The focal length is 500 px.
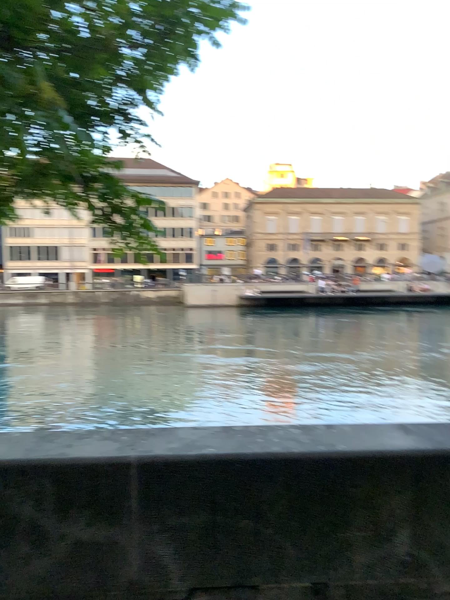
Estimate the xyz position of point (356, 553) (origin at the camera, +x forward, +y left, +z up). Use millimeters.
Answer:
(2258, -603, -1184)

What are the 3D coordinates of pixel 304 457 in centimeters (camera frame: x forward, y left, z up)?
(224, -37, -74)

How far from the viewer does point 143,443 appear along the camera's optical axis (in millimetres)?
2312

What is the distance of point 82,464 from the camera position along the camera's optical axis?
7.17 ft

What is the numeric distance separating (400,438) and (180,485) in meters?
1.03

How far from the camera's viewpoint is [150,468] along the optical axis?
2.20 m

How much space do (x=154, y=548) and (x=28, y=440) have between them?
29.7 inches

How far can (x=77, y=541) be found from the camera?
2.19 metres

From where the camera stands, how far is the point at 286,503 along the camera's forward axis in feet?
7.33

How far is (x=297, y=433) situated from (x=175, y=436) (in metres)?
0.57

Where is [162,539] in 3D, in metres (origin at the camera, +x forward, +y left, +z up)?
(2.21, 0.28, -1.10)

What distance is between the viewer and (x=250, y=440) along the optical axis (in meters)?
2.32

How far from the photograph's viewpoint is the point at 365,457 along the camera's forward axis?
226cm

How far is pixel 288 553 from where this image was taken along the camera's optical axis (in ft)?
7.35

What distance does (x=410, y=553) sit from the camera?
2.28 meters
